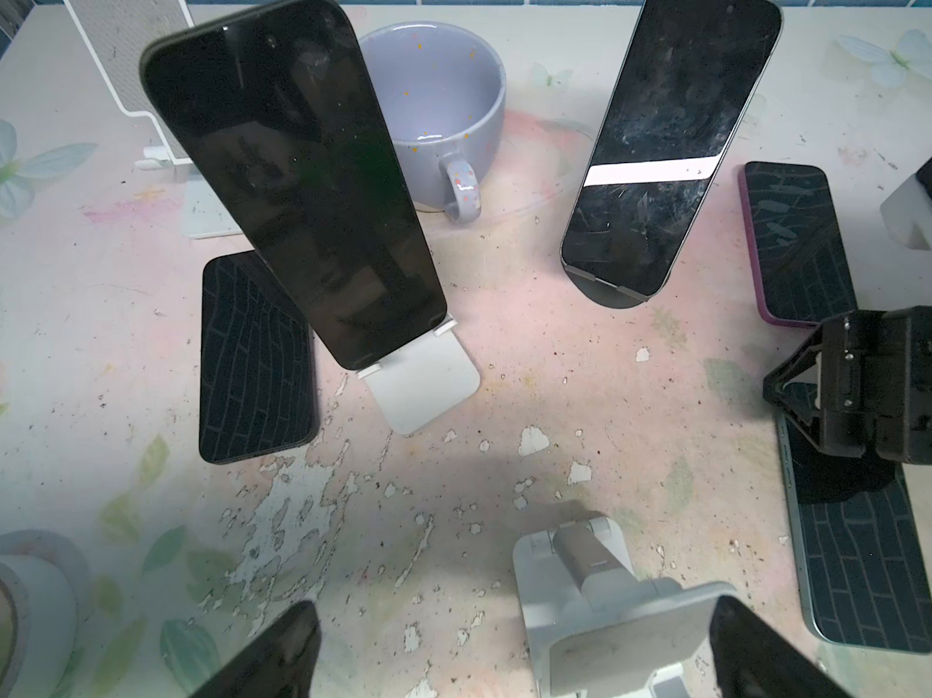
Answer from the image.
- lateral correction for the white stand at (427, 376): left
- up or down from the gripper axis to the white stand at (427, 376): down
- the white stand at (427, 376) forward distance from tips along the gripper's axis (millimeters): 179
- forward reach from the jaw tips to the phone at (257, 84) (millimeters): 109
